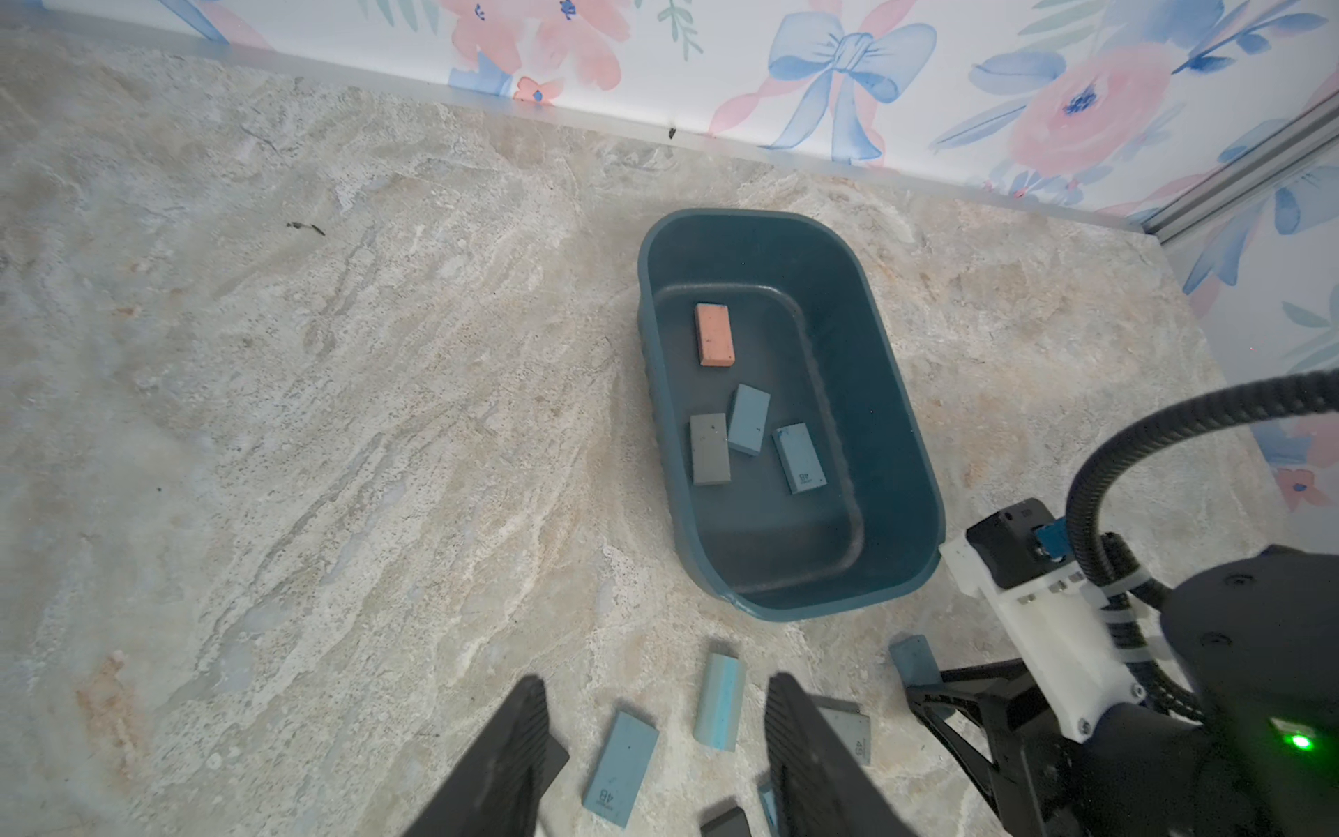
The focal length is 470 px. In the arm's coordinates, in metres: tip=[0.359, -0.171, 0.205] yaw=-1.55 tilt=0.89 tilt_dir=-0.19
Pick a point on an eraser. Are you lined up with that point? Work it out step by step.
Eraser: pixel (916, 658)
Going straight down, the gripper lands at: (579, 657)
Offset right in the picture ≈ 0.222 m
Offset up in the picture ≈ -0.004 m
Picture right, in the arm's axes = (cos(yaw), sin(yaw)) = (cos(-1.55), sin(-1.55)) = (0.021, -1.000)
Picture up, in the arm's axes = (-sin(yaw), cos(yaw)) = (1.000, 0.021)
Move = offset right × picture right + offset up × picture up = 0.222 × (0.021, -1.000) + (-0.004) × (1.000, 0.021) = (0.001, -0.222) m
Target = tip + move = (0.359, -0.171) + (0.001, -0.222) = (0.360, -0.393) m
Distance to move = √(0.001² + (-0.222)²) = 0.222 m
Lined up (within 0.02 m)? 0.222 ≥ 0.02, so no
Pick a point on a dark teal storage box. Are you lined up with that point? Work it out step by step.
Dark teal storage box: pixel (899, 435)
Going straight down, the gripper lands at: (579, 657)
Offset right in the picture ≈ 0.192 m
Offset up in the picture ≈ 0.120 m
Picture right, in the arm's axes = (cos(yaw), sin(yaw)) = (cos(-1.55), sin(-1.55)) = (0.021, -1.000)
Picture up, in the arm's axes = (-sin(yaw), cos(yaw)) = (1.000, 0.021)
Move = offset right × picture right + offset up × picture up = 0.192 × (0.021, -1.000) + 0.120 × (1.000, 0.021) = (0.124, -0.189) m
Target = tip + move = (0.359, -0.171) + (0.124, -0.189) = (0.483, -0.360) m
Distance to move = √(0.124² + (-0.189)²) = 0.226 m
Lined up (within 0.02 m)? 0.226 ≥ 0.02, so no
